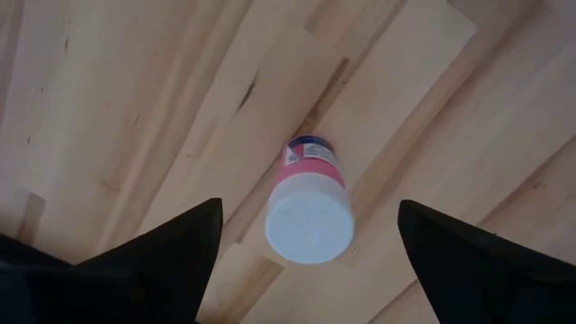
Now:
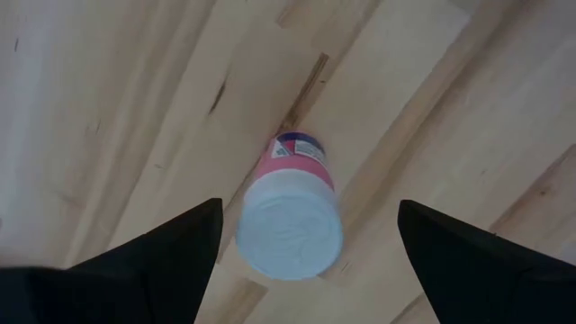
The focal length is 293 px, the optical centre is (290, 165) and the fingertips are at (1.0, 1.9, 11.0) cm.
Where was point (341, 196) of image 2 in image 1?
[352, 189]
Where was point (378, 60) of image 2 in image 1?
[394, 65]
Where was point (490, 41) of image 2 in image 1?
[495, 51]
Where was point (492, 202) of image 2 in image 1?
[489, 194]
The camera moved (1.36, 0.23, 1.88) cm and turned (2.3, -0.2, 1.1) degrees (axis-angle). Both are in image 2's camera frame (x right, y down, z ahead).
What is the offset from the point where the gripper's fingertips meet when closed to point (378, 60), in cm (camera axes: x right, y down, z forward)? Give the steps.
Same point in image 1: (394, 65)
Lens distortion: small
Corrected for the turn = (394, 65) rotated by (-2.3, 0.2, -1.1) degrees = (392, 76)
Shift in y = 76 - 60 = 16 px
Pixels from centre = 76 - 165 = -89 px
Depth = (focal length · move down - pixels from centre · move ahead) / shift = (293 · 0.23 - (-89) · 1.88) / 16 = (67.39 - (-167.32)) / 16 = 234.71 / 16 = 14.7 cm
Right of the camera = (x - centre x) · depth / focal length = (378 - 290) · 14.7 / 293 = 4.4 cm
Down from the camera = (y - centre y) · depth / focal length = (60 - 165) · 14.7 / 293 = -5.3 cm
From the fingertips = (right, down, depth) - fingertips = (4.4, -5.3, 14.7) - (1.0, 1.9, 11.0) = (3.4, -7.2, 3.7) cm
If I closed now, would that point be between the fingertips? no
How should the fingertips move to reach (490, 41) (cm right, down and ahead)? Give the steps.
Same point in image 1: (495, 51)
Lens distortion: small
Corrected for the turn = (495, 51) rotated by (-2.3, 0.2, -1.1) degrees = (491, 60)
Shift in y = 60 - 41 = 19 px
Pixels from centre = 60 - 165 = -105 px
Depth = (focal length · move down - pixels from centre · move ahead) / shift = (293 · 0.23 - (-105) · 1.88) / 19 = (67.39 - (-197.4)) / 19 = 264.79 / 19 = 13.9 cm
Right of the camera ≈ 9.7 cm
Down from the camera ≈ -5.9 cm
From the fingertips = (right, down, depth) - fingertips = (9.7, -5.9, 13.9) - (1.0, 1.9, 11.0) = (8.7, -7.8, 2.9) cm
If I closed now, would that point be between the fingertips? no
